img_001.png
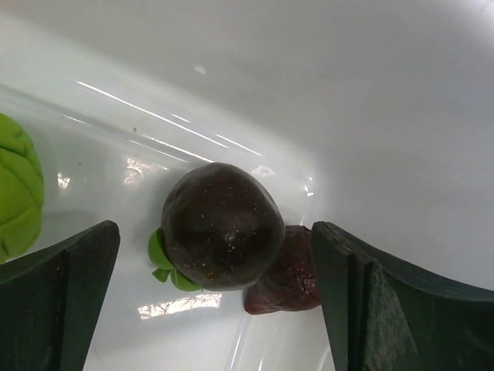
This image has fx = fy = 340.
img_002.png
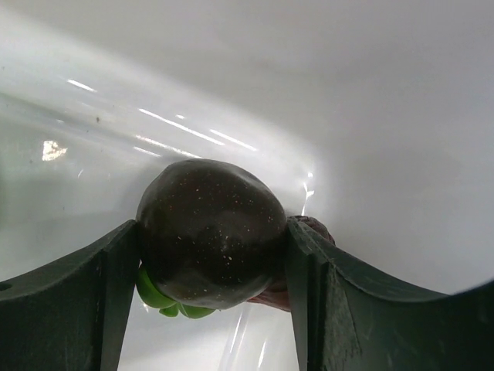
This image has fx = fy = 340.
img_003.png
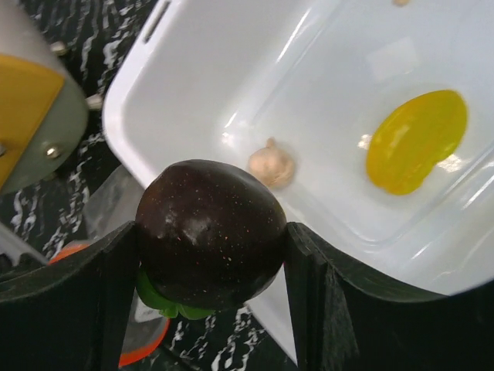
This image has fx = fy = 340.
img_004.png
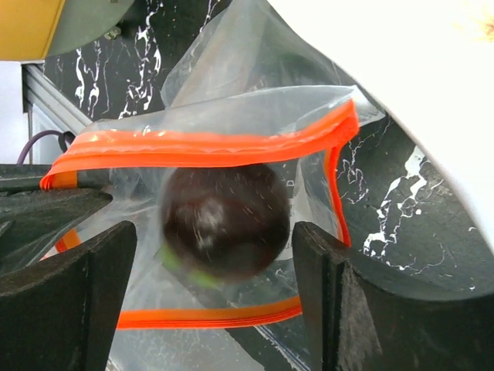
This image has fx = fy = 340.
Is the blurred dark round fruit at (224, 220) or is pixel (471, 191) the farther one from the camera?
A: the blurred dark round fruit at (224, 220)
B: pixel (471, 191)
A
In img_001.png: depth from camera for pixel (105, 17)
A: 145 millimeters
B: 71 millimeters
A
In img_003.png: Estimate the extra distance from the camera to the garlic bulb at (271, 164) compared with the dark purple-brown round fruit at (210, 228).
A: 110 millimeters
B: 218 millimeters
B
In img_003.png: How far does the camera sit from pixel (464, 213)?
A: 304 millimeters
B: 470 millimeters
A
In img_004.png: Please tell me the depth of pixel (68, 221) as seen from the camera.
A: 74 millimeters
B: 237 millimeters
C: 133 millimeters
C
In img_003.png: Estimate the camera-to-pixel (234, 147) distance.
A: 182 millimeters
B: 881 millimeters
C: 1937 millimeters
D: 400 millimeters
D
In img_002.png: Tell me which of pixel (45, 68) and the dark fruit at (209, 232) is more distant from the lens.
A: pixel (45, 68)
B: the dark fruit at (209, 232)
A
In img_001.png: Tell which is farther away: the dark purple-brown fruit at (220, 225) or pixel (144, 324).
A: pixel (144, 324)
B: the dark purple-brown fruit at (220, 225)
A
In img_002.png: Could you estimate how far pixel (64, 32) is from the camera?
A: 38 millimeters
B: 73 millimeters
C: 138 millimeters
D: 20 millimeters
C
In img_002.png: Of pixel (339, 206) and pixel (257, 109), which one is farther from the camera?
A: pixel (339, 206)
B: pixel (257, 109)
A
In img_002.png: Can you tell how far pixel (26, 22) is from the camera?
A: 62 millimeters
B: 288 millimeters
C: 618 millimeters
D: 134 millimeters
D
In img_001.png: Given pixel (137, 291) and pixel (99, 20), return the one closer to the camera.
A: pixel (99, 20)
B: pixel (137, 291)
A
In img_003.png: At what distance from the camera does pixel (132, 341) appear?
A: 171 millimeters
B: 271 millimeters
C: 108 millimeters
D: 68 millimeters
B
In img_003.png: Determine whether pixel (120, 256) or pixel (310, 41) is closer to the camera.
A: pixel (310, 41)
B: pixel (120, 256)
B
